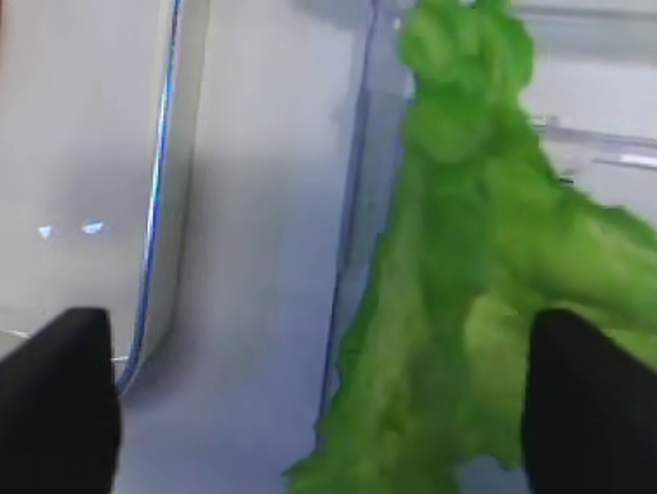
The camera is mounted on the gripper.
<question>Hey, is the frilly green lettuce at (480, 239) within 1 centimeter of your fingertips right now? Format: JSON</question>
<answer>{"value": false}</answer>
